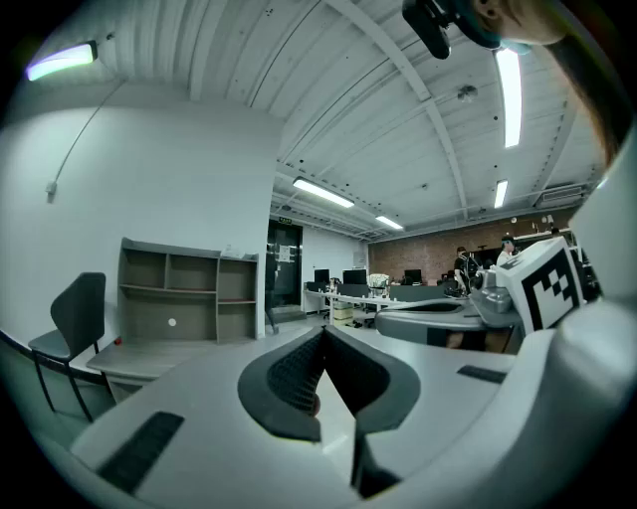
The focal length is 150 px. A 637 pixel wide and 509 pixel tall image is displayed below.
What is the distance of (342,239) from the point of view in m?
5.363

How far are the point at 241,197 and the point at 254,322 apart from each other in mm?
941

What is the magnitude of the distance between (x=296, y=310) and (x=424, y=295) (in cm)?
321.9

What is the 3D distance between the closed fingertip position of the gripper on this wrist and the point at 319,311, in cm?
463.7

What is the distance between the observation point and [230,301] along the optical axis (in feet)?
2.788

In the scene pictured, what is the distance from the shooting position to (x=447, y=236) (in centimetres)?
381.7

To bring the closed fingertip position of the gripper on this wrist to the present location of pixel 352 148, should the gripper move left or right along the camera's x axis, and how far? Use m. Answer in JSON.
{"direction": "right", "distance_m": 0.450}

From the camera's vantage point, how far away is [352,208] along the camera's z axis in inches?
141.59

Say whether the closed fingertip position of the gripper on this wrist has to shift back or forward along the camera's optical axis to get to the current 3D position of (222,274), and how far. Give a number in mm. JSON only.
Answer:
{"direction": "forward", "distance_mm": 812}

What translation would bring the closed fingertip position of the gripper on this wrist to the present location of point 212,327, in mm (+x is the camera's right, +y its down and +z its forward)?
(-731, 453, 714)

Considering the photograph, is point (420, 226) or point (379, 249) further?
point (379, 249)

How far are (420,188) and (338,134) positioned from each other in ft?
6.676

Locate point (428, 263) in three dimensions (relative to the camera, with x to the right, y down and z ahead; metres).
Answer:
(3.470, 0.363, 4.199)

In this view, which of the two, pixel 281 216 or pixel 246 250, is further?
pixel 281 216

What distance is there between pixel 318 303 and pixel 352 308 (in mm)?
1330

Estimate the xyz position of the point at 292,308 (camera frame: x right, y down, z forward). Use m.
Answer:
(-0.770, 1.556, 3.976)

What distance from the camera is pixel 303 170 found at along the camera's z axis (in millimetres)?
2339

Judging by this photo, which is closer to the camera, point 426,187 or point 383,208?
point 426,187

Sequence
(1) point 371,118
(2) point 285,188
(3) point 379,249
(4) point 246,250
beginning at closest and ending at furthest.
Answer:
(4) point 246,250
(1) point 371,118
(2) point 285,188
(3) point 379,249

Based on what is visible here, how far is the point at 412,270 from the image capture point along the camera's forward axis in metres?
4.170

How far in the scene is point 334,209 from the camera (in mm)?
3679

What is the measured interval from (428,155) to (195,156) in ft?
9.308

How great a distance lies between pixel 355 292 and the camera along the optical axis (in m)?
2.783

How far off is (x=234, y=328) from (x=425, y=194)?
387.2 cm

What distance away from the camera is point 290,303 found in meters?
4.038

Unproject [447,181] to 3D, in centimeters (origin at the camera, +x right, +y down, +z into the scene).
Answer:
(244.2, -137.1, 220.9)

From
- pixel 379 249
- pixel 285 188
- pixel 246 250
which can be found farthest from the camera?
pixel 379 249
